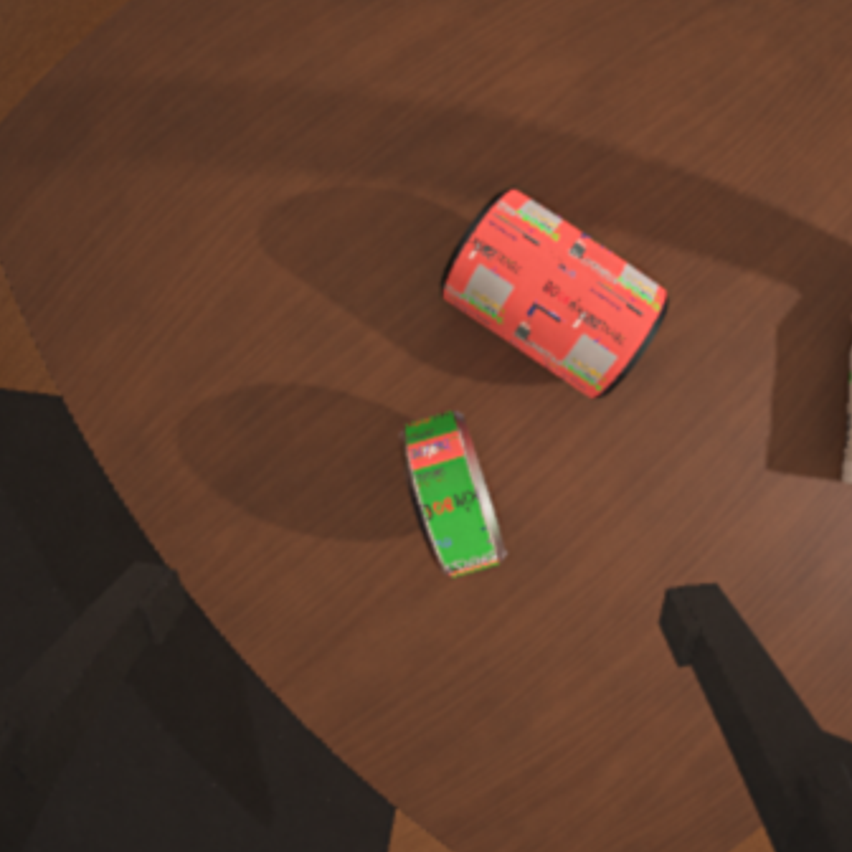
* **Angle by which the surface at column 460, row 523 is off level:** 14 degrees
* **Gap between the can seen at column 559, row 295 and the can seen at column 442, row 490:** 48 mm
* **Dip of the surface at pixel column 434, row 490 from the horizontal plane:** 11 degrees
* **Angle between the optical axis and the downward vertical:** 4 degrees
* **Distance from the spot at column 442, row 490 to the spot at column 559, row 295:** 110 mm
